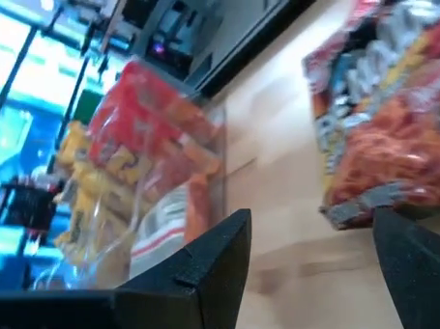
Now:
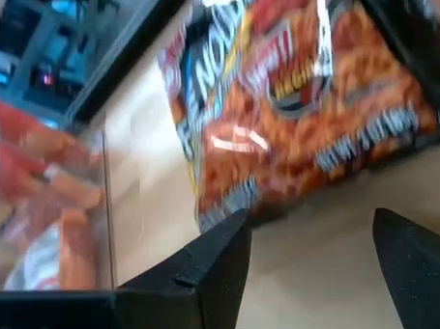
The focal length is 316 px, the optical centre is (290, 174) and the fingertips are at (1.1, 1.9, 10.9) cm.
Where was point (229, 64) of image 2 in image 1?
[392, 77]
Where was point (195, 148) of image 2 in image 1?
[334, 142]
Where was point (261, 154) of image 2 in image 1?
[416, 165]
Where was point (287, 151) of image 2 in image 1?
out of view
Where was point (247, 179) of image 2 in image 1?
[393, 183]
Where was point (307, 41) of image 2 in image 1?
out of view
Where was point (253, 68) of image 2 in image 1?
[421, 85]
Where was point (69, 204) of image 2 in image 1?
[195, 168]
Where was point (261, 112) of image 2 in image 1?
[423, 127]
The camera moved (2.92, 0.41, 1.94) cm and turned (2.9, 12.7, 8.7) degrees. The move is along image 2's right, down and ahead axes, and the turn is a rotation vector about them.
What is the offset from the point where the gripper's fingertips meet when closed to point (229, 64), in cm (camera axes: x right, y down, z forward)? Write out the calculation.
Same point in image 1: (392, 77)
Lens distortion: small
With the camera's turn undone = (392, 77) rotated by (-2.9, -12.7, -8.7) degrees = (304, 89)
Parallax in x = 304 - 229 = 75 px
Pixels from centre = 304 - 290 = 14 px
Depth = (focal length * move right - pixels from centre * move ahead) / parallax = (316 * 2.92 - 14 * 1.94) / 75 = (922.72 - 27.16) / 75 = 895.56 / 75 = 11.9 cm
Right of the camera = (x - centre x) * depth / focal length = (229 - 290) * 11.9 / 316 = -2.3 cm
Down from the camera = (y - centre y) * depth / focal length = (64 - 174) * 11.9 / 316 = -4.1 cm
From the fingertips = (right, down, depth) - fingertips = (-2.3, -4.1, 11.9) - (1.1, 1.9, 10.9) = (-3.4, -6.0, 1.0) cm
If I closed now, would that point be between the fingertips? no
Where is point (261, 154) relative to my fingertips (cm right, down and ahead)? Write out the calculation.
Same point in image 1: (416, 165)
Lens distortion: small
With the camera's turn undone = (416, 165) rotated by (-2.9, -12.7, -8.7) degrees = (339, 168)
Parallax in x = 339 - 261 = 78 px
Pixels from centre = 339 - 290 = 49 px
Depth = (focal length * move right - pixels from centre * move ahead) / parallax = (316 * 2.92 - 49 * 1.94) / 78 = (922.72 - 95.06) / 78 = 827.66 / 78 = 10.6 cm
Right of the camera = (x - centre x) * depth / focal length = (261 - 290) * 10.6 / 316 = -1.0 cm
Down from the camera = (y - centre y) * depth / focal length = (154 - 174) * 10.6 / 316 = -0.7 cm
From the fingertips = (right, down, depth) - fingertips = (-1.0, -0.7, 10.6) - (1.1, 1.9, 10.9) = (-2.1, -2.6, -0.3) cm
If I closed now, would that point be between the fingertips? no
